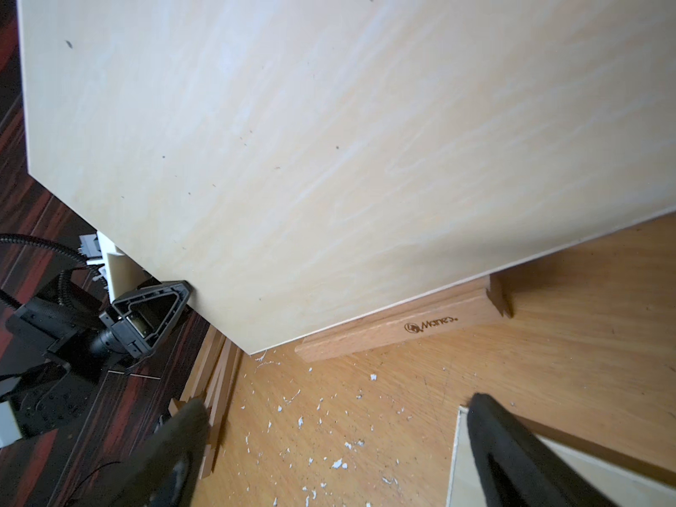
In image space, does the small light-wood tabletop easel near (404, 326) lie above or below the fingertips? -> The small light-wood tabletop easel near (404, 326) appears above the fingertips in the picture.
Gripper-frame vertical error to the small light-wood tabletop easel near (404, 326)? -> Shift 6.7 cm down.
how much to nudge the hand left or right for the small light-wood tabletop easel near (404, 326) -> About 5.6 cm right.
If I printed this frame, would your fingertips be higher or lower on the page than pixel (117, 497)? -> The fingertips are higher in the frame.
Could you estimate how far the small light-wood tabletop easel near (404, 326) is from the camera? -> Roughly 23.3 cm.
